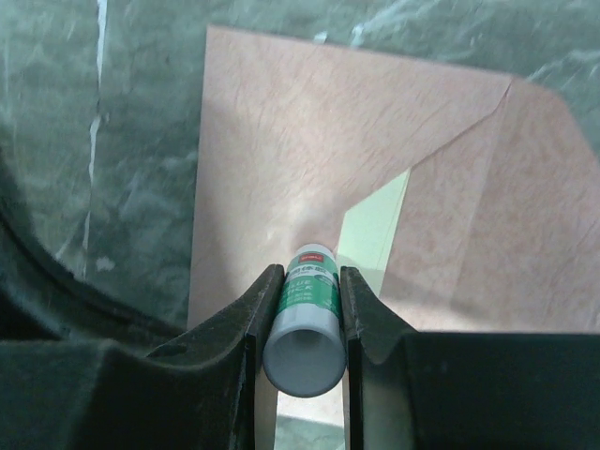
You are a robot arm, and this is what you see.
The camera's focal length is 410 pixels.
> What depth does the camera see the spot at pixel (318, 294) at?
111 mm
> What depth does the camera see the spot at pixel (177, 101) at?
159 mm
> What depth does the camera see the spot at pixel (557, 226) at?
152 mm
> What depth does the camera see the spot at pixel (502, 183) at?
150 mm
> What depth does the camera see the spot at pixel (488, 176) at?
150 mm
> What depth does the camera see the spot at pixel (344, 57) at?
145 mm
